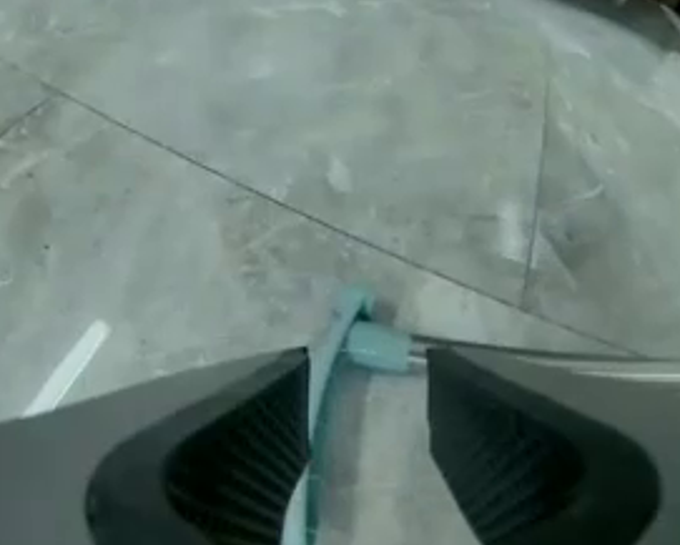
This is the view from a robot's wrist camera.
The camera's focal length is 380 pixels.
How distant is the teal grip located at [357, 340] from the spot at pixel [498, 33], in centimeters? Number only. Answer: 43.0
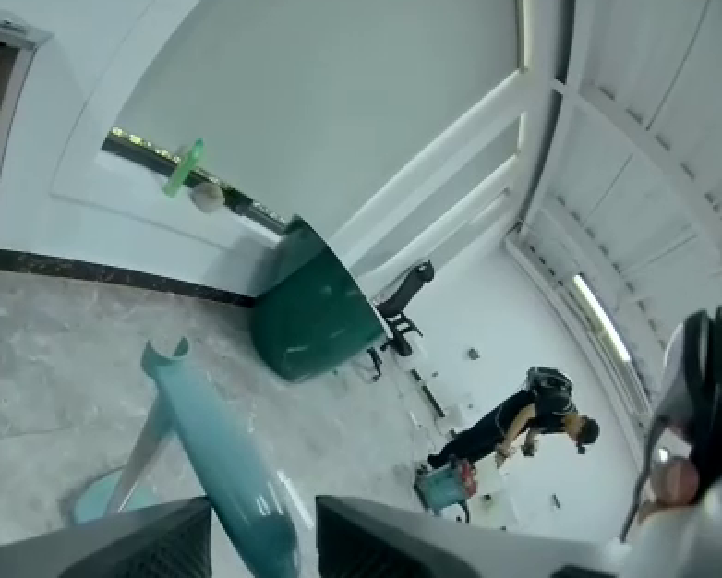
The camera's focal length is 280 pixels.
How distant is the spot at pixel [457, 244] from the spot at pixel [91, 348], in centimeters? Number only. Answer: 368.7
